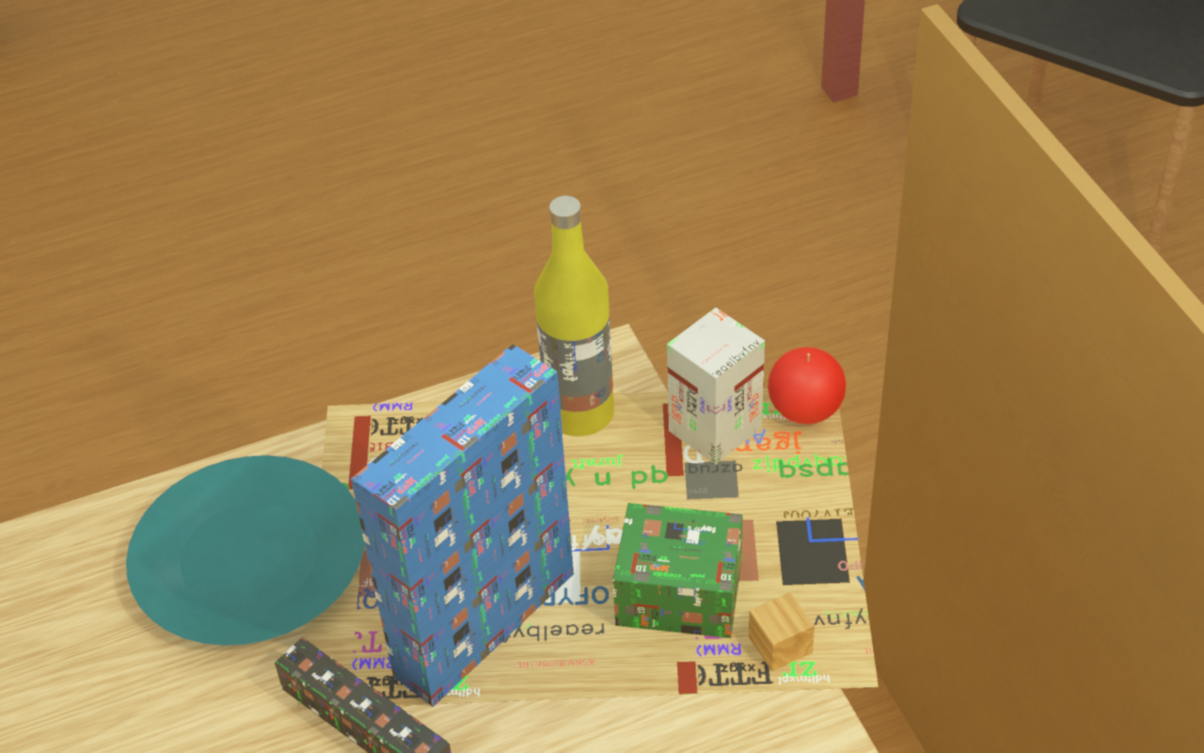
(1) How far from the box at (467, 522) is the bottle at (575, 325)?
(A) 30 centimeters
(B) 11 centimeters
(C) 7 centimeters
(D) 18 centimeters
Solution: A
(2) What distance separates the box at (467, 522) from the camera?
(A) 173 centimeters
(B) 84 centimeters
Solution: A
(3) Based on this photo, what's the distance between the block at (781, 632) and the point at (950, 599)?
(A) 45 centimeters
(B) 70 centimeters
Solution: B
